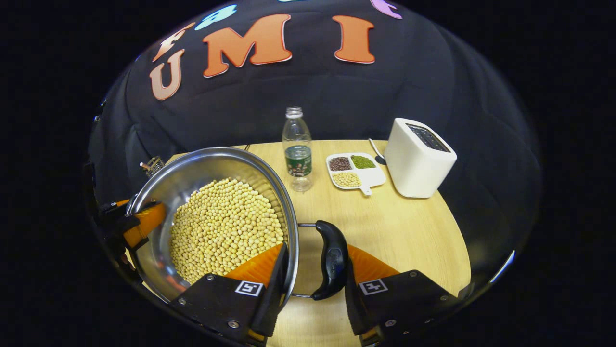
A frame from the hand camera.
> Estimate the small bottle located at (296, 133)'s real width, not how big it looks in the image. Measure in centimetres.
5.4 centimetres
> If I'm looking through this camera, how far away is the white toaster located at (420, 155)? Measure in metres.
0.263 metres
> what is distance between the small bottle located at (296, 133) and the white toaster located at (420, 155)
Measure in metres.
0.262 metres
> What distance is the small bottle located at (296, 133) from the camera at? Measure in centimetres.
28.7 centimetres
